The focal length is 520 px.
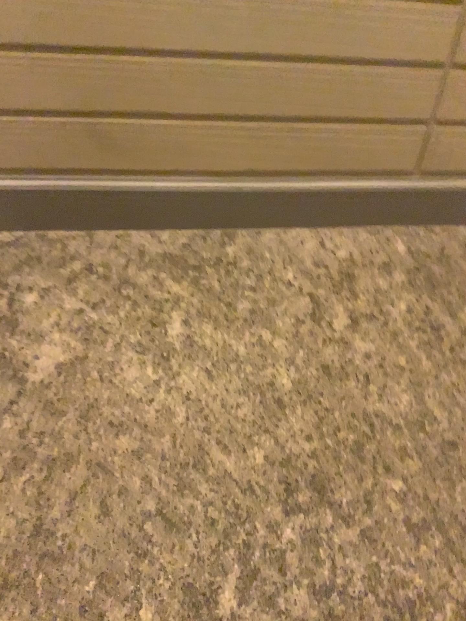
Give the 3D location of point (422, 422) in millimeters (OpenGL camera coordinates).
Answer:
(746, -464, -2023)

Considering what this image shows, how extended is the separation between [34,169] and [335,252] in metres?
1.74

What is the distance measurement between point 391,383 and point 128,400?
109 cm

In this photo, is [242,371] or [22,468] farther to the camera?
[242,371]

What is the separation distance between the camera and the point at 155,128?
274 centimetres

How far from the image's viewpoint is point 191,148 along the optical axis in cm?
282

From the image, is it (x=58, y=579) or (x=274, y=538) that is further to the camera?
(x=274, y=538)

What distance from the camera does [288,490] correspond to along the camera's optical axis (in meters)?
1.73

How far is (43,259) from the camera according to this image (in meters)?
2.75

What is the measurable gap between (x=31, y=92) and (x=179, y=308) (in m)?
1.29

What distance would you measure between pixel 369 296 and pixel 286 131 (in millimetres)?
1011

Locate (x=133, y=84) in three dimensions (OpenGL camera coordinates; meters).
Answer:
(-0.49, 1.10, -2.59)

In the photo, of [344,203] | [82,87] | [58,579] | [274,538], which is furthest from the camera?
[344,203]

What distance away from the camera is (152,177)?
2.88 metres

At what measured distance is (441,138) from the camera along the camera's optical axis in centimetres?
298

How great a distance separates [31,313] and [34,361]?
344 millimetres

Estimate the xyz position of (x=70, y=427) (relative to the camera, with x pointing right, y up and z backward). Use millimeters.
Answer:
(-585, -446, -1867)

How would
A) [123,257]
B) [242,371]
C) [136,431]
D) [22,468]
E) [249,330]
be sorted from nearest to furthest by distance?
1. [22,468]
2. [136,431]
3. [242,371]
4. [249,330]
5. [123,257]

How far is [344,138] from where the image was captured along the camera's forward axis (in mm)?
2908

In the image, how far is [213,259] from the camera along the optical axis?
2865 mm

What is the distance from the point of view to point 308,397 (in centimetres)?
208

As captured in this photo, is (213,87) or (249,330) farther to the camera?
(213,87)

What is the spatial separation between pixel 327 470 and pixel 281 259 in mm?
1397
